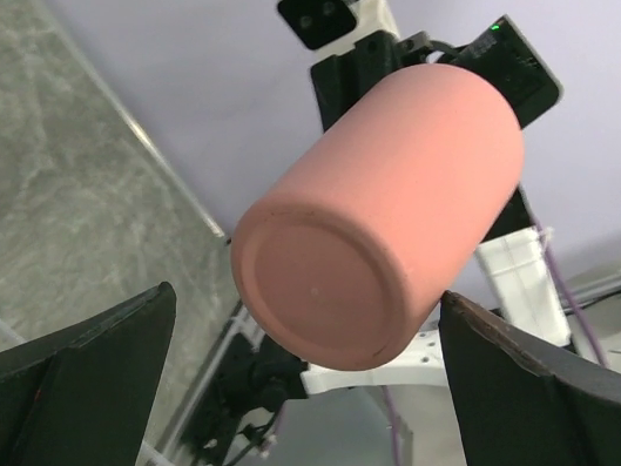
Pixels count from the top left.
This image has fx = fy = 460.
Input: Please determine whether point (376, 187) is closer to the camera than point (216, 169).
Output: yes
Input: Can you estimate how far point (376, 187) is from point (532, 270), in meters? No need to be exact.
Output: 0.34 m
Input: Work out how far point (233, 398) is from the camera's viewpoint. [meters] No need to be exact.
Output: 0.61 m
